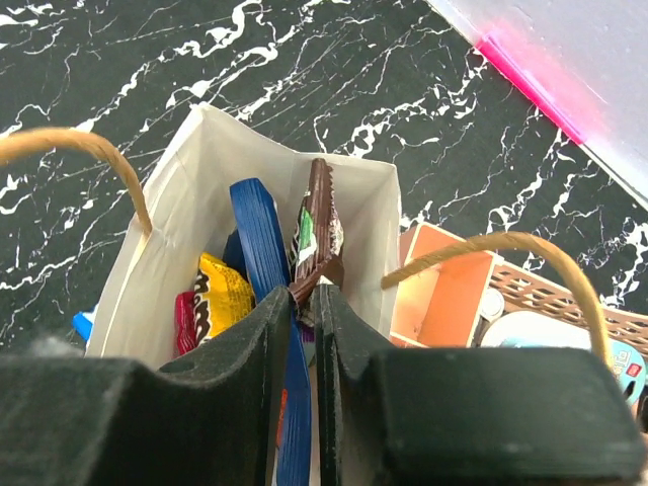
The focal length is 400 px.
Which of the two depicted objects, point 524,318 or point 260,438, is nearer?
point 260,438

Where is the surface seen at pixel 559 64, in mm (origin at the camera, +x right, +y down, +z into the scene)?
(241, -187, 405)

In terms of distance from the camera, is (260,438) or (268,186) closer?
(260,438)

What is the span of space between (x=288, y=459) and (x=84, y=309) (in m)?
0.24

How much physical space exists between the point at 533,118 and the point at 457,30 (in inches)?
5.01

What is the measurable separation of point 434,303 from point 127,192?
11.19 inches

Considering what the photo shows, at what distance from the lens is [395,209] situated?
16.0 cm

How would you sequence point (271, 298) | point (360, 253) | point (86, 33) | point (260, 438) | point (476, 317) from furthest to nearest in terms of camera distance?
point (86, 33) > point (476, 317) > point (360, 253) > point (271, 298) > point (260, 438)

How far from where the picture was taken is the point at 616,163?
43.1 centimetres

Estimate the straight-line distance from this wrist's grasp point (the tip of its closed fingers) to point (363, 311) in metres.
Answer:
0.03

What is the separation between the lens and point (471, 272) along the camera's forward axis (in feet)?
1.02

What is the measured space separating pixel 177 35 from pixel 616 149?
0.47 meters

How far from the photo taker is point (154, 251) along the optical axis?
0.17m

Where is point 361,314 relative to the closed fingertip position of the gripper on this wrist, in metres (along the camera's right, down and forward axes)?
(0.024, 0.012, 0.019)

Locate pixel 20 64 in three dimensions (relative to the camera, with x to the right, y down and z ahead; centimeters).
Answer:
(-26.5, -15.9, 34.4)

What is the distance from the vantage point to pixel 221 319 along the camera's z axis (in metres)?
0.23

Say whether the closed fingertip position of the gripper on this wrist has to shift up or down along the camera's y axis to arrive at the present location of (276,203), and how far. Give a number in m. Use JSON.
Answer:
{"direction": "up", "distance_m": 0.038}

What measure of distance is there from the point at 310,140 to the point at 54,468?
36.9 cm

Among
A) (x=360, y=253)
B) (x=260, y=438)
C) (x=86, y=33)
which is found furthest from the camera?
(x=86, y=33)

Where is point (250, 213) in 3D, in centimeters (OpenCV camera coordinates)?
(-3.4, -1.5, 18.1)

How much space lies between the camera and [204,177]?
184mm

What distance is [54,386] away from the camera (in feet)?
0.10

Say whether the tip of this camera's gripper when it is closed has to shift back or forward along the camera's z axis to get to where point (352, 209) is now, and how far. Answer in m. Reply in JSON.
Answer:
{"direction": "forward", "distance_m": 0.036}

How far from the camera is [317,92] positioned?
0.39 metres

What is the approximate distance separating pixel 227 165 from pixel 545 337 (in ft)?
0.98

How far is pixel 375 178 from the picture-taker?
0.549ft

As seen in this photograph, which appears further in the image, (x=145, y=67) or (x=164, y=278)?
(x=145, y=67)
